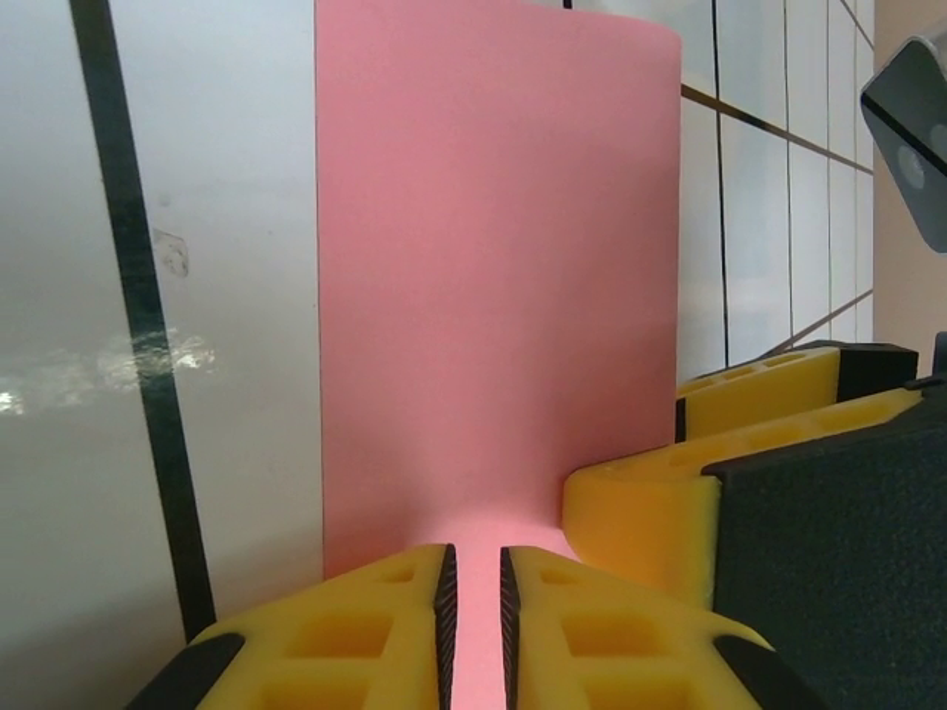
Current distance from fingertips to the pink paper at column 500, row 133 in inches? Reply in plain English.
My estimate: 3.1 in.
